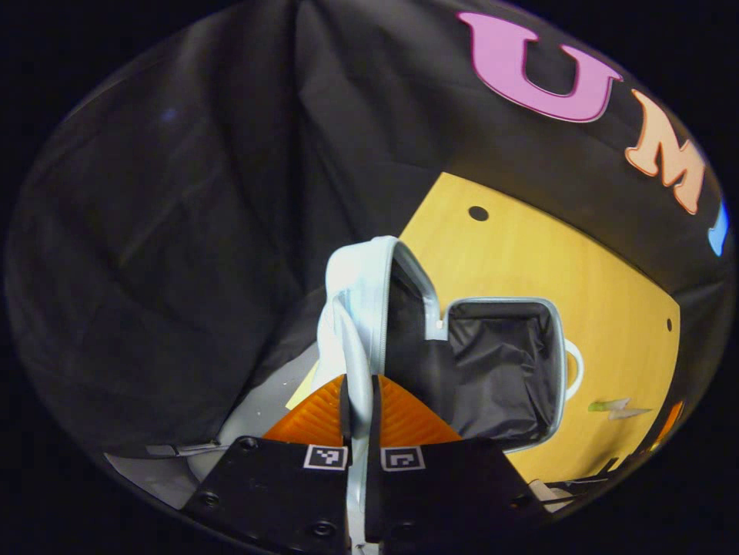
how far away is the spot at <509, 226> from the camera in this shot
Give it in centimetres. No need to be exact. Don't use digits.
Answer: thirty-six centimetres
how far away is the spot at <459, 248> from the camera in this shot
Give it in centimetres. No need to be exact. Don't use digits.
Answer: thirty-four centimetres
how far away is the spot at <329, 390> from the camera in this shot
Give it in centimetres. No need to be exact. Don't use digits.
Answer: eleven centimetres
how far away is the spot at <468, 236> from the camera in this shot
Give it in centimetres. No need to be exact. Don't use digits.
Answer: thirty-five centimetres
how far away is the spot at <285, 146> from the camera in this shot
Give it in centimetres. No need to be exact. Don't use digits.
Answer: fifty-four centimetres
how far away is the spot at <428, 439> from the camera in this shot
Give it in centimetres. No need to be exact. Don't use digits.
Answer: seven centimetres
